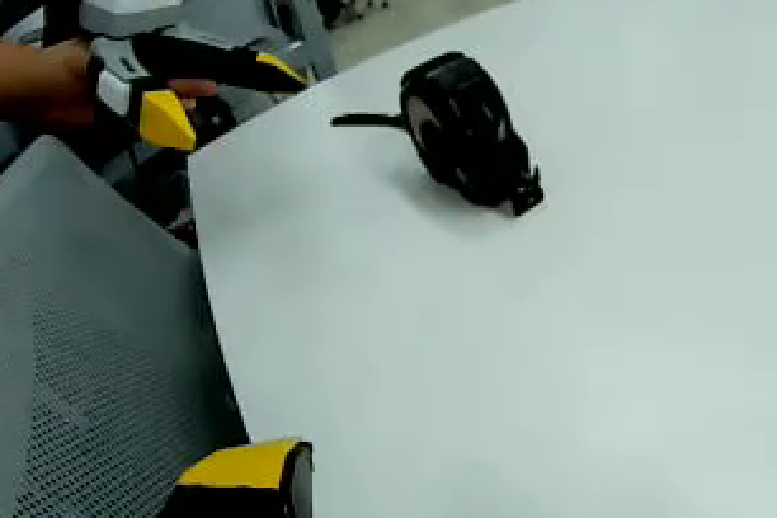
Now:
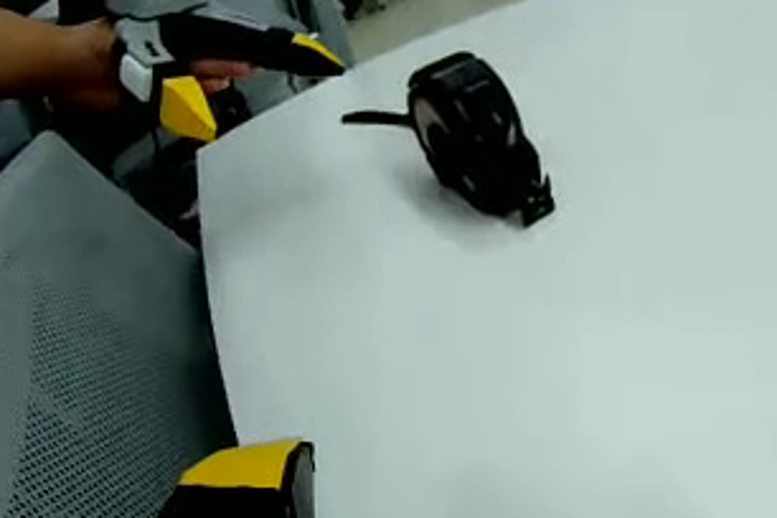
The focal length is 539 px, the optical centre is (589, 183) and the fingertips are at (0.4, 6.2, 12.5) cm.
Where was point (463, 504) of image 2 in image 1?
[458, 503]
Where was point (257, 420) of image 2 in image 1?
[265, 415]
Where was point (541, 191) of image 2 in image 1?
[530, 182]
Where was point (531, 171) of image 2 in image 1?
[521, 163]
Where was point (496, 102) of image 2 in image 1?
[487, 98]
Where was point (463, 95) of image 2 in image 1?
[456, 92]
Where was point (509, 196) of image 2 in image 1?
[500, 188]
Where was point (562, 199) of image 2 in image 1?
[551, 190]
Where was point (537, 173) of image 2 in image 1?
[526, 166]
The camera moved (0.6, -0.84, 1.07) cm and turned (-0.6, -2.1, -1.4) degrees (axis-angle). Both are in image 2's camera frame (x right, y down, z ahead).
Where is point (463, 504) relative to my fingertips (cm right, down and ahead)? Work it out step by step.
In image 1: (458, 503)
Lens distortion: too large to triangulate
Depth ≈ 16.9 cm
Right of the camera ≈ -4.6 cm
Down from the camera ≈ 11.8 cm
Offset = (right, down, depth) - fingertips = (-4.6, 11.8, 16.9) - (0.4, 6.2, 12.5) = (-5.0, 5.6, 4.4) cm
Would the fingertips close on that exact spot? no
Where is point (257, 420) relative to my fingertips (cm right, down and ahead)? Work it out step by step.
In image 1: (265, 415)
Lens distortion: too large to triangulate
Depth ≈ 20.3 cm
Right of the camera ≈ -15.8 cm
Down from the camera ≈ 11.3 cm
Offset = (right, down, depth) - fingertips = (-15.8, 11.3, 20.3) - (0.4, 6.2, 12.5) = (-16.2, 5.1, 7.8) cm
Would the fingertips close on that exact spot? no
